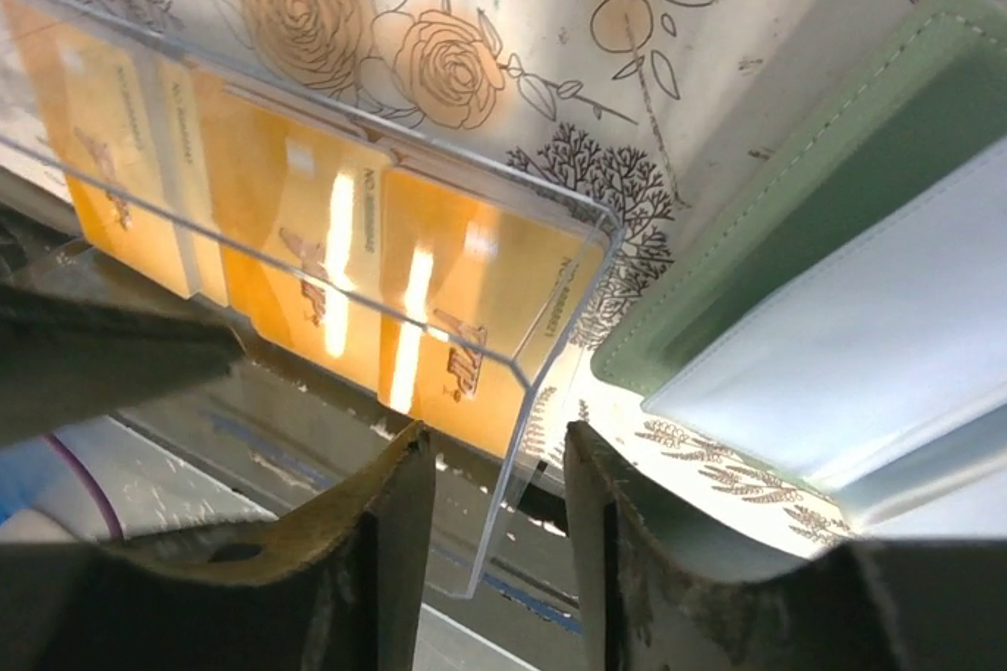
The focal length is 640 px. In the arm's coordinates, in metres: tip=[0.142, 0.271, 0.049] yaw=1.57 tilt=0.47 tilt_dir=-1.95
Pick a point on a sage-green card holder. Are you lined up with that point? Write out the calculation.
Sage-green card holder: pixel (969, 80)
Where the gripper would land: (547, 357)
Offset right in the image ~ 0.066 m
Offset up in the image ~ 0.080 m
Image right, in the arm's axes = (cos(yaw), sin(yaw)) = (cos(1.57), sin(1.57)) = (0.001, 1.000)
Image up, in the arm's axes = (-sin(yaw), cos(yaw)) = (-1.000, 0.001)
Move = offset right * image right + offset up * image up = 0.066 * (0.001, 1.000) + 0.080 * (-1.000, 0.001) = (-0.080, 0.066) m
Target = tip + move = (0.142, 0.271) + (-0.080, 0.066) = (0.062, 0.337) m
Distance to move = sqrt((-0.080)**2 + 0.066**2) = 0.104 m
Lined up (within 0.02 m)? 0.104 >= 0.02, so no
